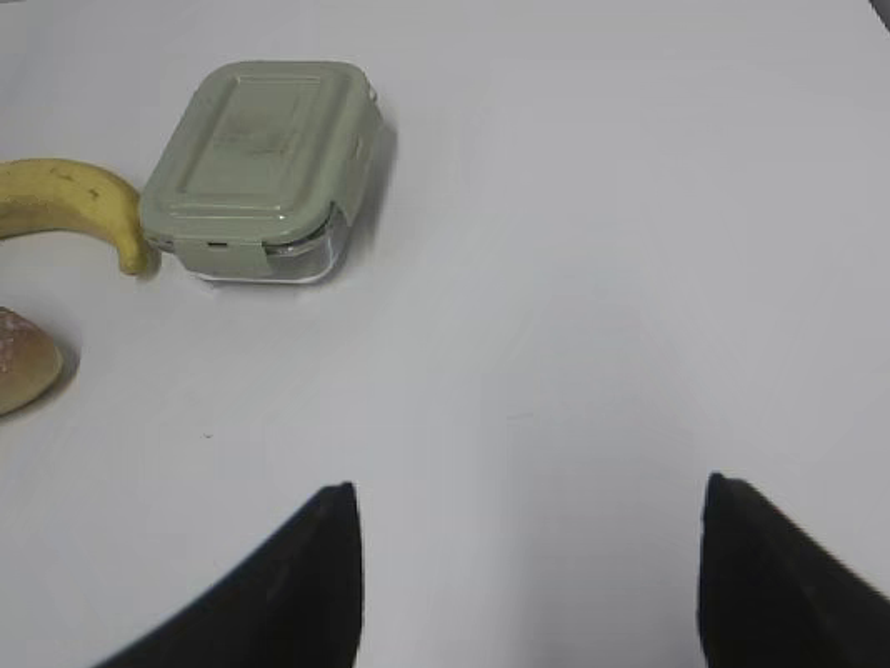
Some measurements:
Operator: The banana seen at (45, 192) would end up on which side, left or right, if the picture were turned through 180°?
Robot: right
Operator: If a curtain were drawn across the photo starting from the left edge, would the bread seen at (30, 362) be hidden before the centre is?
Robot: yes
